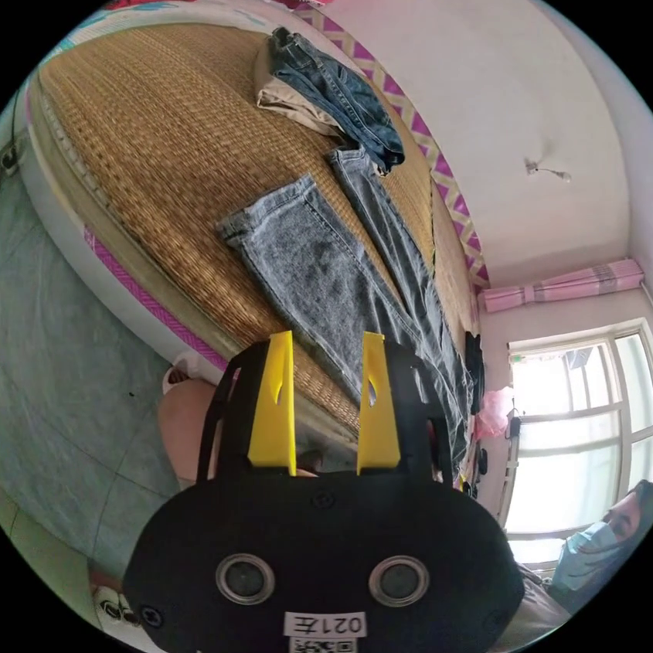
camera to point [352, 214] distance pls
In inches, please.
22.2
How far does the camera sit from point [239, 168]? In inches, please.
12.5
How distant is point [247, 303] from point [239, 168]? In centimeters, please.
25.8
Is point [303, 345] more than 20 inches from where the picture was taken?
nope
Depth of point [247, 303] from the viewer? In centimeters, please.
30.5
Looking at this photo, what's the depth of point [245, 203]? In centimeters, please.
32.3
